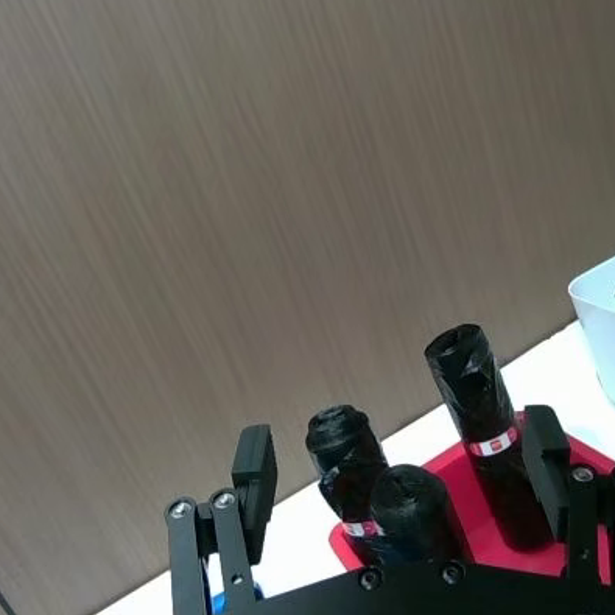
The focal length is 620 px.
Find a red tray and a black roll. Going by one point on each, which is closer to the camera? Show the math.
Red tray: at (548, 561), depth ~ 41.9 cm
Black roll: at (413, 511), depth ~ 28.1 cm
Compare the depths: 28.1 < 41.9
Closer: black roll
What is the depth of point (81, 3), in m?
0.46
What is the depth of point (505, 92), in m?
0.63
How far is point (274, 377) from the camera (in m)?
0.56
